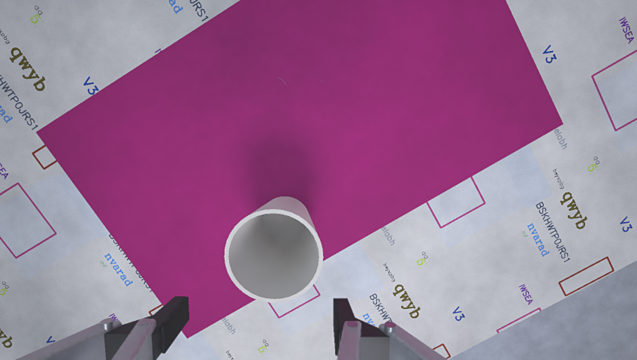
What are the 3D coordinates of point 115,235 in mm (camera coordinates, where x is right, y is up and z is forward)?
(-205, -56, 331)

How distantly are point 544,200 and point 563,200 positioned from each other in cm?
2.0

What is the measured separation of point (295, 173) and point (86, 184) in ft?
0.676

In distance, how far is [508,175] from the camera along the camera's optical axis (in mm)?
328

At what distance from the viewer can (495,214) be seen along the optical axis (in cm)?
33.4

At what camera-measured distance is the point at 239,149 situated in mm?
319

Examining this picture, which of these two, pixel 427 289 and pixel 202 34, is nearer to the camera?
pixel 202 34

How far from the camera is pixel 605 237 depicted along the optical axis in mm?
340

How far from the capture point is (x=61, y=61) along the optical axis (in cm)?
30.4

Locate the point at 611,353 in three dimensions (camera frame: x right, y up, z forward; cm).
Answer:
(96.1, -57.0, 107.5)

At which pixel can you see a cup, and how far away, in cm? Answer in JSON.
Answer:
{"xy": [275, 252], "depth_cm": 30.9}

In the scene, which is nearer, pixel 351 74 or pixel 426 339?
pixel 351 74

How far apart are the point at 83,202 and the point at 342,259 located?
0.266m

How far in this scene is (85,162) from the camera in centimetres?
31.9

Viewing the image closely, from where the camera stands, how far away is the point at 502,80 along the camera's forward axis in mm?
313

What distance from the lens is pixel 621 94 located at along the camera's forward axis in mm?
317

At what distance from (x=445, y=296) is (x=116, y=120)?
14.77 inches

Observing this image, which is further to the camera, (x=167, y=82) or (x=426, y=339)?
(x=426, y=339)
